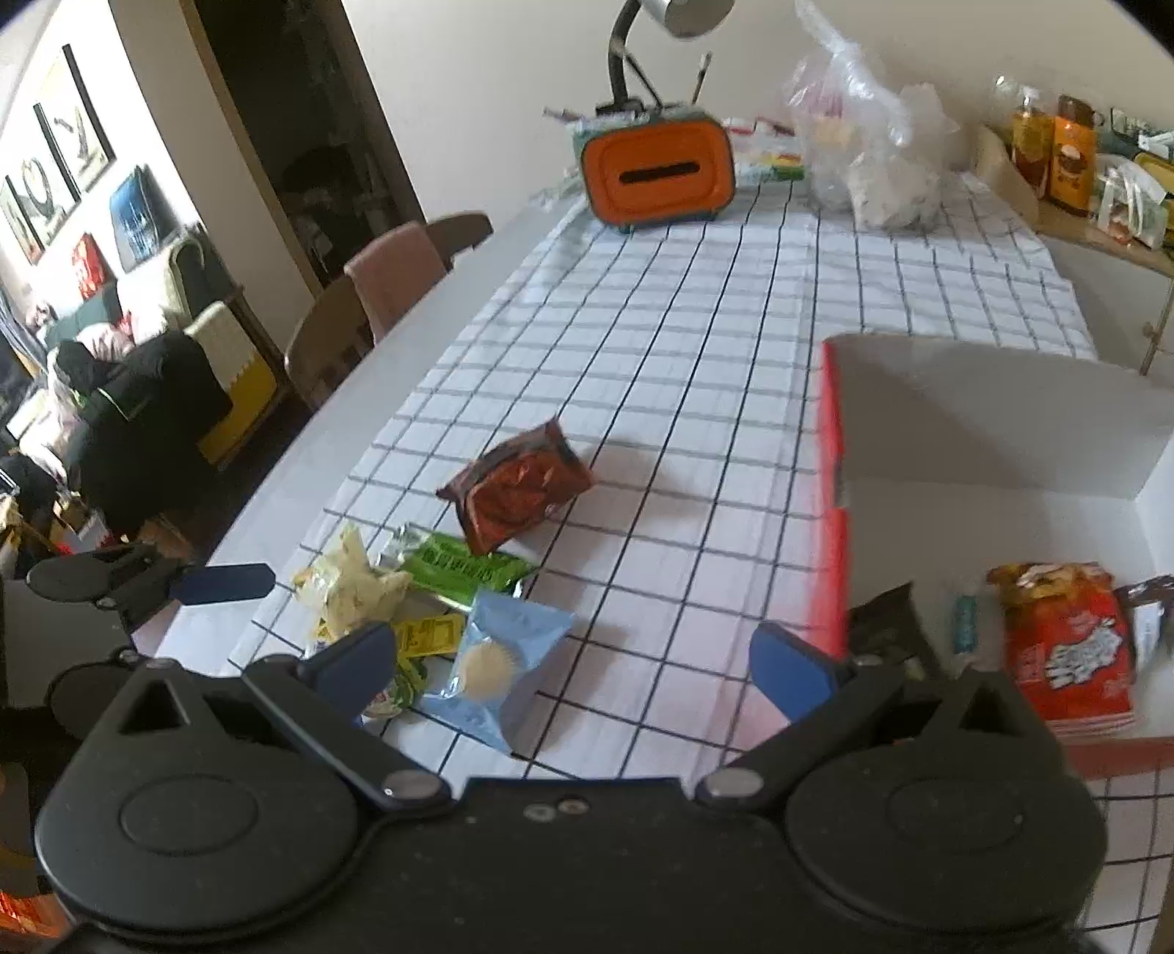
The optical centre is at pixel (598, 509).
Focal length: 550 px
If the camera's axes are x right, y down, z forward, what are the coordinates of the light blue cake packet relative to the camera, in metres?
[-0.038, 0.078, 0.295]
